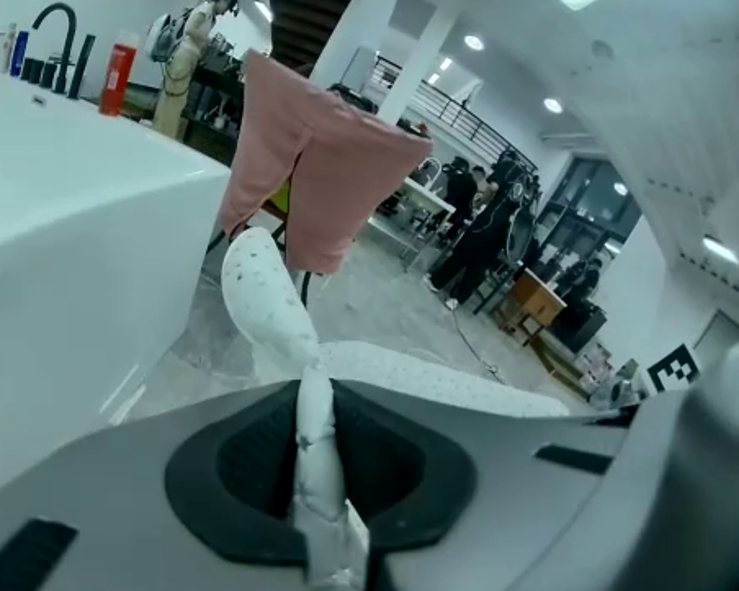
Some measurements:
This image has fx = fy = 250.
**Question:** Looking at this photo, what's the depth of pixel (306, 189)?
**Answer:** 67.7 cm.

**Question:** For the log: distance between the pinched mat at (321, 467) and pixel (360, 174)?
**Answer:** 70.9 cm.

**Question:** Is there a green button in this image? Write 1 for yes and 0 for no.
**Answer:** 0

